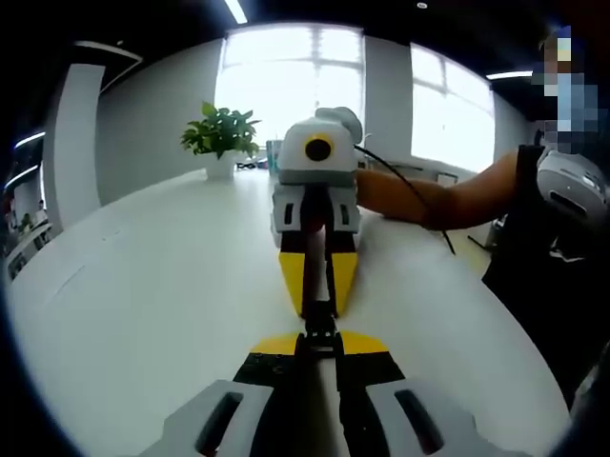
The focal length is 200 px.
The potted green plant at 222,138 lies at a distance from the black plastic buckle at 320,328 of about 827 mm.
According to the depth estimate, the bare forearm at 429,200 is 295 mm from the camera.
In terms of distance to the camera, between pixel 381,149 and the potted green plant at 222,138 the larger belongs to pixel 381,149.
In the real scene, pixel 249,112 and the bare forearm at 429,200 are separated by 805 mm, point to point.
